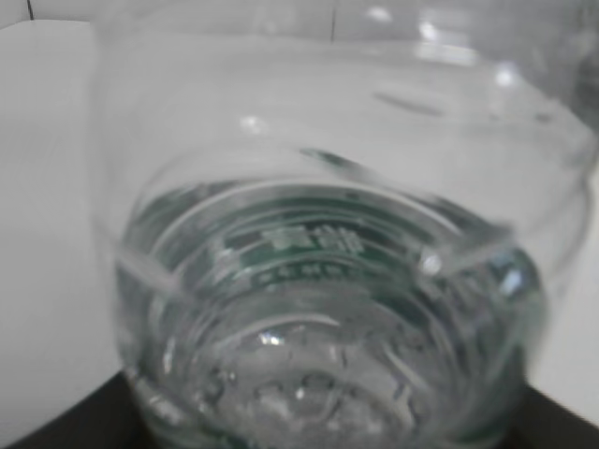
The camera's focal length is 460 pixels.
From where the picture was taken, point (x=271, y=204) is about 27 centimetres away.
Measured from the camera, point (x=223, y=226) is 24 centimetres away.
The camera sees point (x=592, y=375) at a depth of 17 centimetres.
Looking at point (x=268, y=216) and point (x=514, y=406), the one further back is point (x=268, y=216).
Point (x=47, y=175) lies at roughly 25 centimetres from the camera.
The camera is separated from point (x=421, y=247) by 25 centimetres.
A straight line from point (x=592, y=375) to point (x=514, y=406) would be 12 centimetres long.
